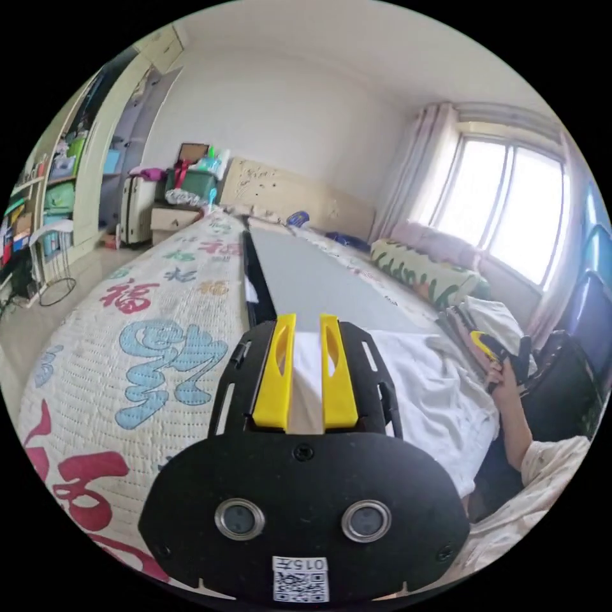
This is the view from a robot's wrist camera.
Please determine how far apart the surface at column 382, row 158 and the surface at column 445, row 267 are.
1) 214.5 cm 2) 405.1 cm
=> 1)
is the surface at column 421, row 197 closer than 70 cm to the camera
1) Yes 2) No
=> 2)
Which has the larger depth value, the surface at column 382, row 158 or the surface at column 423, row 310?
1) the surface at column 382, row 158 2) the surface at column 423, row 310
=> 1)
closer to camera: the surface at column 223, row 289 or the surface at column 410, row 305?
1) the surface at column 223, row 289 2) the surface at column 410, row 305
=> 1)
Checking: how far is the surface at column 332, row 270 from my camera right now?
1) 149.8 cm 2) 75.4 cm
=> 2)
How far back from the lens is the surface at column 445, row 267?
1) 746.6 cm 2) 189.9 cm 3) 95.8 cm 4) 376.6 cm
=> 3)
